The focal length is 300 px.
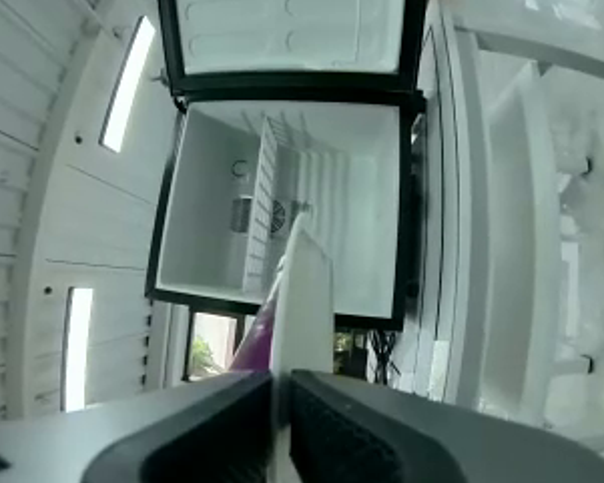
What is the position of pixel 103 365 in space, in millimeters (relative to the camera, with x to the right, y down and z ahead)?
(-1911, 1232, 2502)

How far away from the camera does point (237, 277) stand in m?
0.72

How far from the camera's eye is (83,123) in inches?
78.18

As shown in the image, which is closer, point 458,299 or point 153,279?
point 458,299

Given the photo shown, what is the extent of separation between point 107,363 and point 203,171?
291.6cm

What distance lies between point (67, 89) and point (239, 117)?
2.08 metres

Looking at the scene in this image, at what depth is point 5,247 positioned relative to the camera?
1.46m

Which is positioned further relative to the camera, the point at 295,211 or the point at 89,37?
the point at 89,37

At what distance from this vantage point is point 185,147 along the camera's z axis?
0.58m

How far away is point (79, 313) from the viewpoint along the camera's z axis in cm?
176.6

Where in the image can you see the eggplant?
(251, 337)

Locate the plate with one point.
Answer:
(299,293)

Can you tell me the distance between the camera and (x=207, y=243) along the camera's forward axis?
663mm

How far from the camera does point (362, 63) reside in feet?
1.50

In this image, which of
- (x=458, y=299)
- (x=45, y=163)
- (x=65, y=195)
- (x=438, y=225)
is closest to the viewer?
(x=458, y=299)

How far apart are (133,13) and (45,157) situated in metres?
1.72

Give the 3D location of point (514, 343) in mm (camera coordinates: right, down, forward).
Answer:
(391, 190, 485)

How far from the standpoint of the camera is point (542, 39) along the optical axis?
1.364ft

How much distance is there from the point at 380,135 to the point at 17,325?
2.33m
